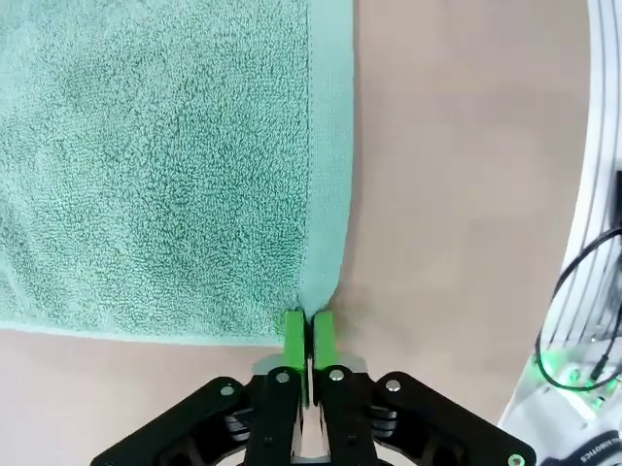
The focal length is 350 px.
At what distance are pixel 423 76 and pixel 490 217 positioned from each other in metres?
0.07

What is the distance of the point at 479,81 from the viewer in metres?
0.13

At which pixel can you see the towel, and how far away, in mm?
[165, 165], 126 mm

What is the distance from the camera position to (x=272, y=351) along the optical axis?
15.8cm

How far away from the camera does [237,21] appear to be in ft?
0.36

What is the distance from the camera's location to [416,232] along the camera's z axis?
14.7 centimetres

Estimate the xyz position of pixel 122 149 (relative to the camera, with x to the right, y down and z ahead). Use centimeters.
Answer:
(-7.3, -3.5, 12.2)

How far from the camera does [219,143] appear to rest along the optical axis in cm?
12.5

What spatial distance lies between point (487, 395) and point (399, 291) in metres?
0.10

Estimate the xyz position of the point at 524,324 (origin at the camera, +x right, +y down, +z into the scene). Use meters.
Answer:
(0.119, 0.048, 0.167)

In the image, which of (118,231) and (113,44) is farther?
(118,231)

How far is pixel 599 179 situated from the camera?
28.5 centimetres

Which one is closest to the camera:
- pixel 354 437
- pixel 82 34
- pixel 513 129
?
pixel 354 437

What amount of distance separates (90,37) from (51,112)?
36 millimetres

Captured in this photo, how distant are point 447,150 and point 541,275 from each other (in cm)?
8.8

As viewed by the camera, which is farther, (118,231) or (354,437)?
(118,231)

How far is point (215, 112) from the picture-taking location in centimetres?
12.1

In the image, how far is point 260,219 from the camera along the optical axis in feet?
0.45
